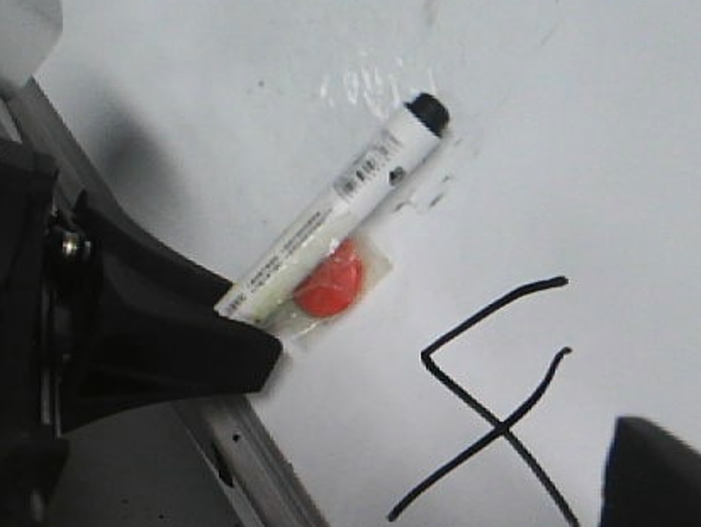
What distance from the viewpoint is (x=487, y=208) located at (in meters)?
0.26

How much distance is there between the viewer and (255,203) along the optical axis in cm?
31.2

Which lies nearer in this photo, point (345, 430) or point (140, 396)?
point (140, 396)

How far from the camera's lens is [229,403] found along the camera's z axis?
0.30 metres

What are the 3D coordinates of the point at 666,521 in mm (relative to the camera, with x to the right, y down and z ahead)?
(36, 29, 97)

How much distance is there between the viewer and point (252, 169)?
12.36 inches

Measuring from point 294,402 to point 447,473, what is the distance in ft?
0.20

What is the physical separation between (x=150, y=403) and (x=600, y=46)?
0.567ft

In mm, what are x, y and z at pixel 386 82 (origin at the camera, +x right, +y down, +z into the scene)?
(12, -62, 285)

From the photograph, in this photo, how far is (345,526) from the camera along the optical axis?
276 mm

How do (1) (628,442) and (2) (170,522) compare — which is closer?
(1) (628,442)

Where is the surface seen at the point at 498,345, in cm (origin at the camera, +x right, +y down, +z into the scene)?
(4.5, 2.5, 25.4)

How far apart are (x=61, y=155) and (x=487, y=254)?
0.21 meters

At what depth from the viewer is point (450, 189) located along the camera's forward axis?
26.8 centimetres

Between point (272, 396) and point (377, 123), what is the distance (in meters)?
0.10

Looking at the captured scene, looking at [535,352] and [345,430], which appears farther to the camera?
[345,430]

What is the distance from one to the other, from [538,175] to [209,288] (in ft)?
0.38

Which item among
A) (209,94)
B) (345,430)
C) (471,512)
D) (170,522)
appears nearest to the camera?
(471,512)

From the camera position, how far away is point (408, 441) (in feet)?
0.88

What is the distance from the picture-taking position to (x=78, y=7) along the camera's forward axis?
0.38 meters

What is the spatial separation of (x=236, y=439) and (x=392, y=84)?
0.14 meters

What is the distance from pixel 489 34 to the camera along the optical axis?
264mm

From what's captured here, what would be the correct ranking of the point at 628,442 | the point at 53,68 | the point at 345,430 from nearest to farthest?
1. the point at 628,442
2. the point at 345,430
3. the point at 53,68
